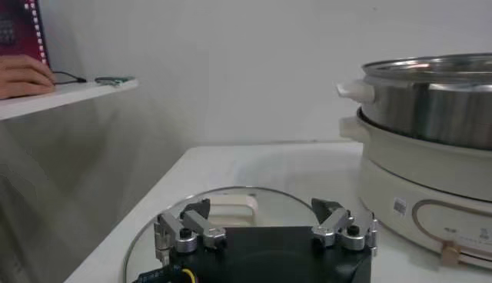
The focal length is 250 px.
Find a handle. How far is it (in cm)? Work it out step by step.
Location: (356, 91)
Edges: (337, 91), (373, 91)
Span in pixels = 373 - 337 = 36 px
Real span ~ 4.6 cm
Depth = focal length * real span / span in pixels = 250 * 4.6 / 36 = 31.9 cm
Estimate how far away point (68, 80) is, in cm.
70.8
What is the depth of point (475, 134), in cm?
23.9
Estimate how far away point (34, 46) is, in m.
0.642
